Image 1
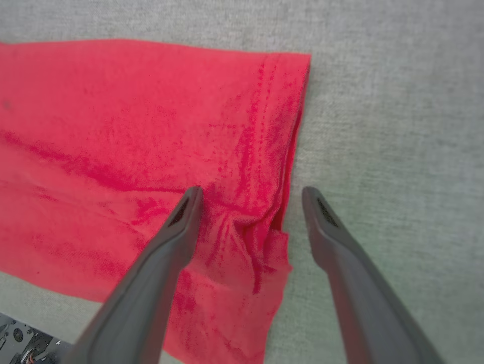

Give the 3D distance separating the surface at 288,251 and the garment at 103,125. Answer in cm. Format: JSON {"result_cm": 11.7}
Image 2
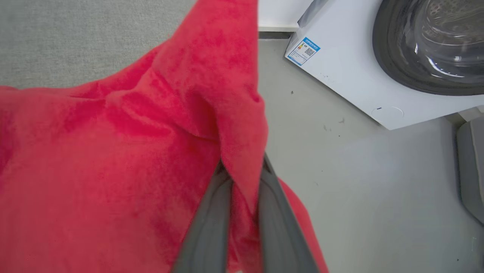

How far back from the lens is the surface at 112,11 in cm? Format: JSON {"result_cm": 18.1}
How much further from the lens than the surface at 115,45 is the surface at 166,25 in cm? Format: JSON {"result_cm": 3.7}
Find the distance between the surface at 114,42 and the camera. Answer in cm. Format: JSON {"result_cm": 17.2}
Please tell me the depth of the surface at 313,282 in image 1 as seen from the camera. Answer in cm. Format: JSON {"result_cm": 11.6}
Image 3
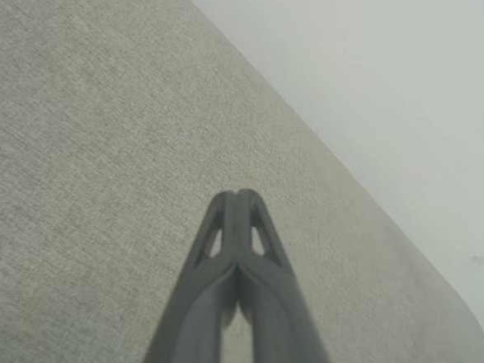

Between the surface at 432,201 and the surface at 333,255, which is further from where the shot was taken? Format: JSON {"result": "surface at 432,201"}
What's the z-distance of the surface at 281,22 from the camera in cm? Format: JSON {"result_cm": 59.2}
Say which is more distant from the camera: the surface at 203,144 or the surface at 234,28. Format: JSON {"result": "surface at 234,28"}
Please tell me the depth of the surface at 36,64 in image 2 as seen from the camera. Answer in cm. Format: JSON {"result_cm": 13.7}
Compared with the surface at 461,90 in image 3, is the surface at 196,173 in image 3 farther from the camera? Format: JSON {"result": false}
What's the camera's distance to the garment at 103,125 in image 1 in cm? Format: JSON {"result_cm": 13.3}
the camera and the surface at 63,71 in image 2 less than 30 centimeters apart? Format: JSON {"result": true}
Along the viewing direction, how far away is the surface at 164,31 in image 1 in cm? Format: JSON {"result_cm": 12.4}
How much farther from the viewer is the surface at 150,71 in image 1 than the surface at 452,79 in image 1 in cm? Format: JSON {"result_cm": 2.4}
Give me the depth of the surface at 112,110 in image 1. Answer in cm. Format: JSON {"result_cm": 13.1}
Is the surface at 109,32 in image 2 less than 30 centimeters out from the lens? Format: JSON {"result": true}
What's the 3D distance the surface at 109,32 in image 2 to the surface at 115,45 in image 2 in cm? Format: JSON {"result_cm": 1.6}
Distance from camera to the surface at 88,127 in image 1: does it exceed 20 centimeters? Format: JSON {"result": false}
